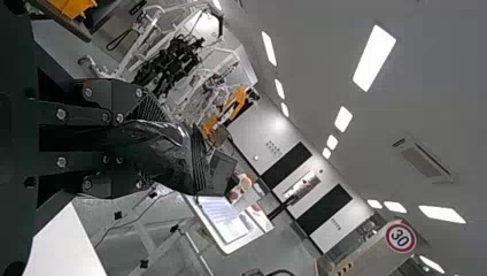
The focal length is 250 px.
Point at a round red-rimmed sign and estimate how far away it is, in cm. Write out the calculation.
Position in the image: (400, 234)
Opposite edges: (386, 238), (415, 238)
Span in the image = 415 - 386 = 29 px
Actual span ~ 44.9 cm
Distance = focal length * actual span / span in the image = 250 * 44.9 / 29 = 387.1 cm
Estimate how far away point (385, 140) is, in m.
4.283
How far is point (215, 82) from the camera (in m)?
4.205
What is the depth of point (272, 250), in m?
4.374
